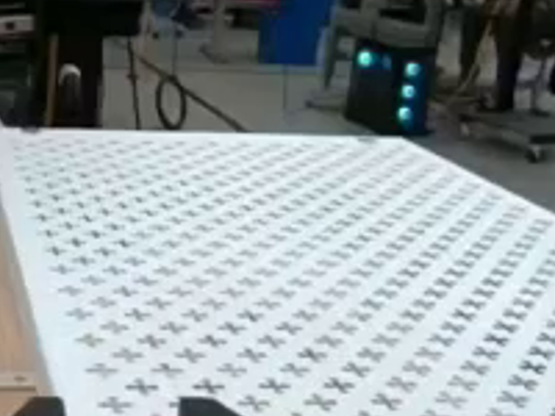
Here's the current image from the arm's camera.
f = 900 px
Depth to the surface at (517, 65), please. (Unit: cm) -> 483.1 centimeters
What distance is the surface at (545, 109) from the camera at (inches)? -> 205.6 inches
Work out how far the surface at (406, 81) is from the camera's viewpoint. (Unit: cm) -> 447.0 centimeters
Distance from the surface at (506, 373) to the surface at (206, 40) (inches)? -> 187.1 inches
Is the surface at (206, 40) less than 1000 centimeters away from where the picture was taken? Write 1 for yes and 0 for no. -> 1
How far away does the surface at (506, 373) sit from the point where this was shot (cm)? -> 25.0 centimeters
